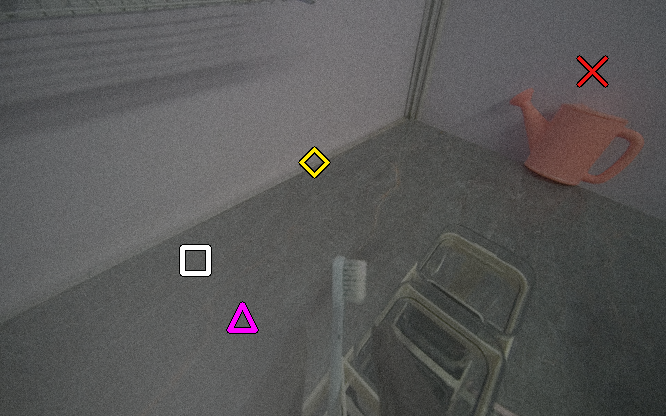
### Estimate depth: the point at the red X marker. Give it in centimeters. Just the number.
42.2

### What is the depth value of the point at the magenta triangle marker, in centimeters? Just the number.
26.9

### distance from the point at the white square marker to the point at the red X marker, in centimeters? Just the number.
73.0

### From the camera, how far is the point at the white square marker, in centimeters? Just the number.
32.2

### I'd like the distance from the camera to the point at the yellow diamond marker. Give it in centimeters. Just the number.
49.4

